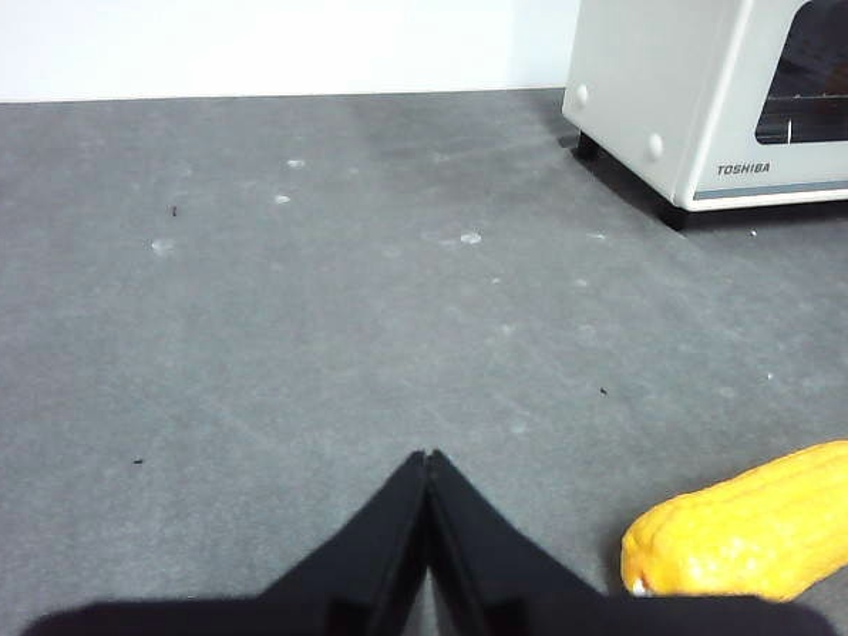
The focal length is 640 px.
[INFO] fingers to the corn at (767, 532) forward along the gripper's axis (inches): 2.8
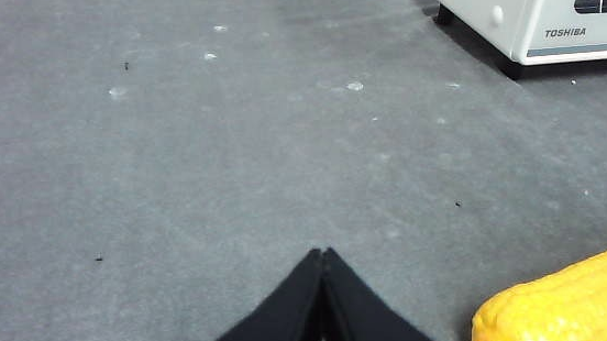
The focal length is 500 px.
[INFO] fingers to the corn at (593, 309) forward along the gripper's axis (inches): 2.8
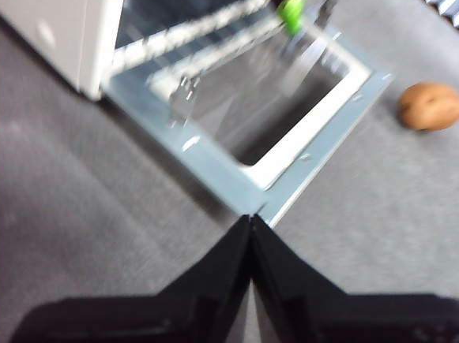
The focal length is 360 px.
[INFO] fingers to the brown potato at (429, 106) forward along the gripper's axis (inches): 12.9
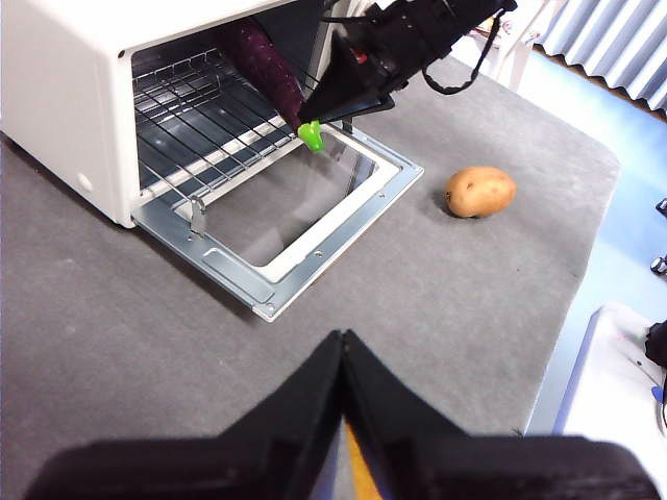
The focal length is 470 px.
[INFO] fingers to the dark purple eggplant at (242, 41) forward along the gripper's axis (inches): 16.7
